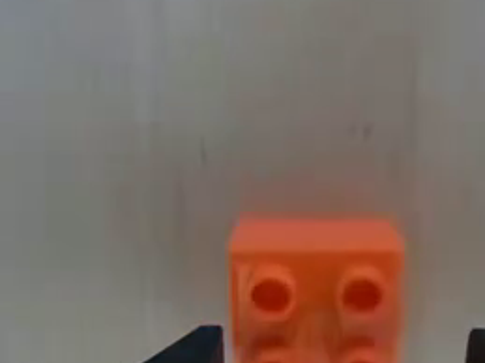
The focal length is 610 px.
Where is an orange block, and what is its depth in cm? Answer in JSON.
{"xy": [315, 268], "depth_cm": 10.7}
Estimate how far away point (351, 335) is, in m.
0.109
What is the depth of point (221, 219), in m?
0.125
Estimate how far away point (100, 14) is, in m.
0.112
